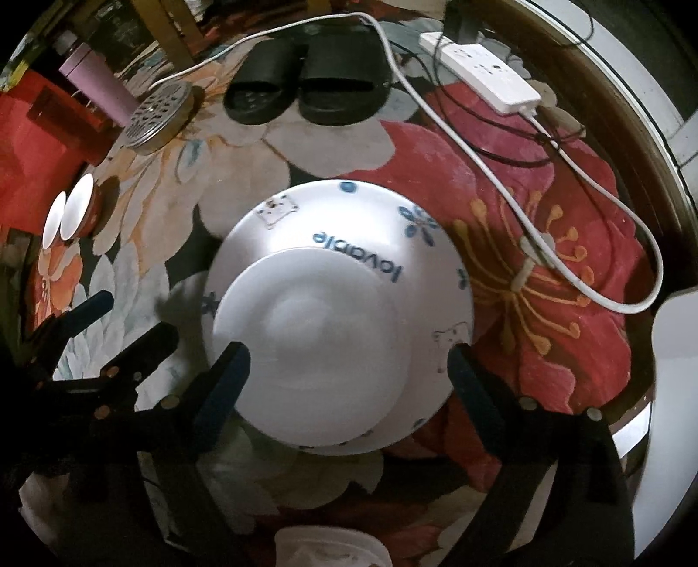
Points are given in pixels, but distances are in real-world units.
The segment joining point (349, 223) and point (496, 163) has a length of 18.1 centimeters.
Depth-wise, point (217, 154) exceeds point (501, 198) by 4.3 centimeters.
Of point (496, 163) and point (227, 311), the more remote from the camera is point (496, 163).
